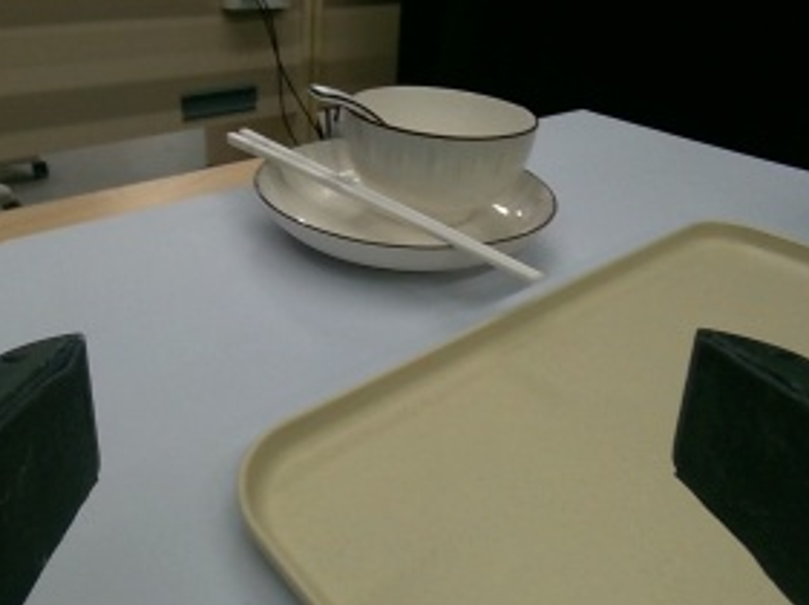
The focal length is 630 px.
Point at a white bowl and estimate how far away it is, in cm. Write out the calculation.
Position in the image: (439, 159)
Edge pixels: (342, 117), (517, 175)
Size in pixels = √((517 − 342)² + (175 − 117)²) = 184 px
Physical size ≈ 10.4 cm
Distance = focal length × physical size / size in pixels = 630 × 10.4 / 184 = 35.6 cm
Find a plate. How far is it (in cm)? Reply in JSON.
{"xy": [355, 246], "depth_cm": 31.2}
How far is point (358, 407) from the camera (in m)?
0.24
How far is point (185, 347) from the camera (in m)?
0.28
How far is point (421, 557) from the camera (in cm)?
19.1
